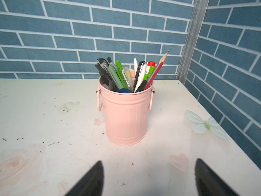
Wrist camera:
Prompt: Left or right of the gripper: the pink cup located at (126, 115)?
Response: For alignment with the pink cup located at (126, 115), the direction of travel is left.

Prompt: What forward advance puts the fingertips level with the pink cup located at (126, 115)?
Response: In the gripper's forward direction, the gap from the tips to the pink cup located at (126, 115) measures 0.094 metres.

